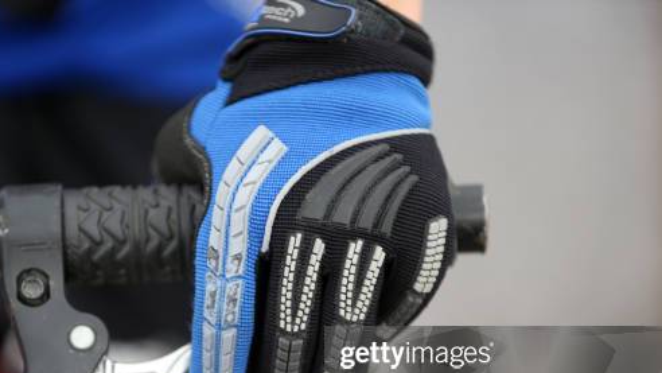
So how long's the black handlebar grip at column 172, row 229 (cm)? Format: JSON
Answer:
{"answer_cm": 13.7}
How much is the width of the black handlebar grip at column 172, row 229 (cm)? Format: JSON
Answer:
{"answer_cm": 2.9}
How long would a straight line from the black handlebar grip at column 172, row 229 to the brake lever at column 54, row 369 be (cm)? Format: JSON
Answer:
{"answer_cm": 6.0}
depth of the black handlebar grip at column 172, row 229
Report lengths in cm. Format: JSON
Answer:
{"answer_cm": 59.6}
